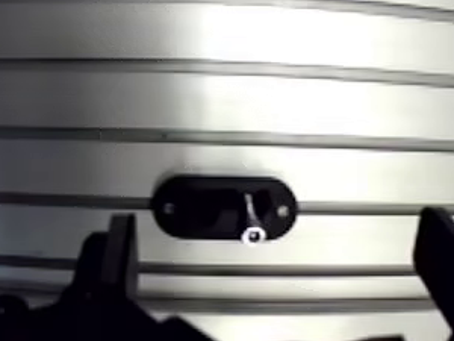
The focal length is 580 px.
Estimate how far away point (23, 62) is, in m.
0.411
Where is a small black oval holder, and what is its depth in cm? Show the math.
Position in the image: (197, 208)
Endpoints: (149, 205), (298, 210)
Apparent span = sqrt((298 - 149)**2 + (210 - 205)**2) = 149 px
Real span ~ 10.7 cm
Distance = focal length * real span / apparent span = 580 * 10.7 / 149 = 41.7 cm
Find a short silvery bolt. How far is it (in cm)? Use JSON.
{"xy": [253, 220], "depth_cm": 37.9}
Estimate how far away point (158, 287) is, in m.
0.438
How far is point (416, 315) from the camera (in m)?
0.423
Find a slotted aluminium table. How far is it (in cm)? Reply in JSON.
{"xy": [143, 34], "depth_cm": 40.2}
